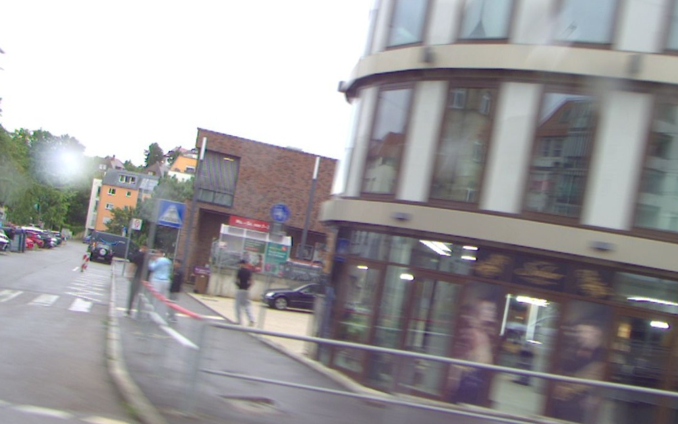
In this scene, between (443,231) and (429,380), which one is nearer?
(443,231)

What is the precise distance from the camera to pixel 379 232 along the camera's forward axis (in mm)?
12632

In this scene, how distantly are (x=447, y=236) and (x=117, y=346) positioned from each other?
5.89 metres

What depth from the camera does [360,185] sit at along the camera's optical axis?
43.5ft

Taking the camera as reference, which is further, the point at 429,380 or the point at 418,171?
the point at 429,380

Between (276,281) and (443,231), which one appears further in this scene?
(276,281)

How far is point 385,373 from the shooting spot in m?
13.2

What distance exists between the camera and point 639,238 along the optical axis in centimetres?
1019

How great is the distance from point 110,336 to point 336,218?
4865 mm

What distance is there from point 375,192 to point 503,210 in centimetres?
265

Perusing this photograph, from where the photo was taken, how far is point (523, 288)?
428 inches

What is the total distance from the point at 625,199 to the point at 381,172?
199 inches

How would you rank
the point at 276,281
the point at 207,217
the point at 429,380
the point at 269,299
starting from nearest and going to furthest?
the point at 429,380, the point at 269,299, the point at 276,281, the point at 207,217

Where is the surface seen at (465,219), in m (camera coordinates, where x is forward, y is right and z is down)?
(11.34, 2.23, 0.12)

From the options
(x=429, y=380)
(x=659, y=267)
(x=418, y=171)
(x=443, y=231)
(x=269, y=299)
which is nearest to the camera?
(x=659, y=267)

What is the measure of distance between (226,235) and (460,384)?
1000 inches

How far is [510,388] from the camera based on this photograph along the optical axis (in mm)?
12767

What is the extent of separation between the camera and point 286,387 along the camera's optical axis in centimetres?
887

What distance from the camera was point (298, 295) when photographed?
29.7 m

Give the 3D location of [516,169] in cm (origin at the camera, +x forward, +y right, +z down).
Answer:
(1127, 310, -70)

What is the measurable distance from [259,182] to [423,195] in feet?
97.2

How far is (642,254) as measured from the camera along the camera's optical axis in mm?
10162

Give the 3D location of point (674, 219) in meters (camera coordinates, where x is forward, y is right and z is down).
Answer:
(10.38, 5.50, 0.10)
